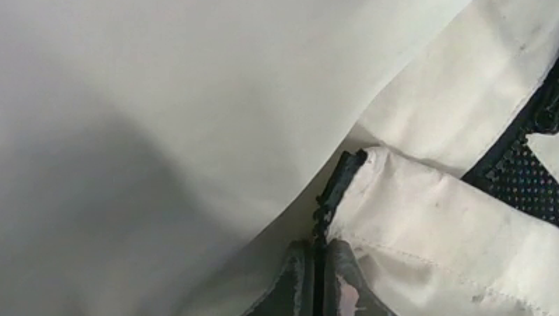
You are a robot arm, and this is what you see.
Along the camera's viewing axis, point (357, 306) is ten centimetres out.
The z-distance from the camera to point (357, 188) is fourteen centimetres.
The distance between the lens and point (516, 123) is sixteen centimetres.
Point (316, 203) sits fourteen centimetres from the camera.
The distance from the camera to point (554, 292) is sixteen centimetres.
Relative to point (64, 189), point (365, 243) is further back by two centimetres.
